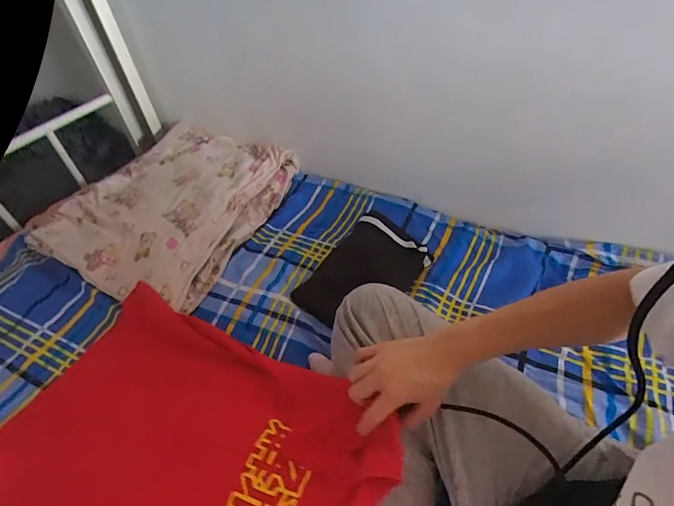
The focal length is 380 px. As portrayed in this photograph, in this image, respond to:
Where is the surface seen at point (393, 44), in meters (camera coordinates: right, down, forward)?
(0.060, -0.221, 0.400)

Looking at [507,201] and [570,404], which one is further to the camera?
[507,201]

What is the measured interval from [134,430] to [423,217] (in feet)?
2.165

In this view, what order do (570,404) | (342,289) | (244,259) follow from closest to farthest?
(570,404) → (342,289) → (244,259)

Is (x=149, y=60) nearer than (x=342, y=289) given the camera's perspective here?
No

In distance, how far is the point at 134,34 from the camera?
92.8cm

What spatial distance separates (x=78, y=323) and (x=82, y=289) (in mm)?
79

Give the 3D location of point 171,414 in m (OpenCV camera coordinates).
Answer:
(-0.254, 0.249, 0.580)

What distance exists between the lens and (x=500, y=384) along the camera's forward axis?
0.482 m

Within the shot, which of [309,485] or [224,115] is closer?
[309,485]

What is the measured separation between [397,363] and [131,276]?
1.881 ft

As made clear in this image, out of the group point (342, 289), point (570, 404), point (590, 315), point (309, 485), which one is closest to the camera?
point (590, 315)

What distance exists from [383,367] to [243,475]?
0.243 m

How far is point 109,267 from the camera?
76.8 centimetres

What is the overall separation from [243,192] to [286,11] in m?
0.461

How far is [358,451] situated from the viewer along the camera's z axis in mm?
431

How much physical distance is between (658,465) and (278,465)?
0.406 m

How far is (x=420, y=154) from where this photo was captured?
2.306 feet

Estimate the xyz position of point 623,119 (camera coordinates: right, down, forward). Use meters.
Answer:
(0.405, -0.189, 0.533)

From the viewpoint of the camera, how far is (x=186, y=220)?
0.818m

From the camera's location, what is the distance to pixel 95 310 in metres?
0.734

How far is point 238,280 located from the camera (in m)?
0.781

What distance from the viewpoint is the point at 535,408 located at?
0.466 meters
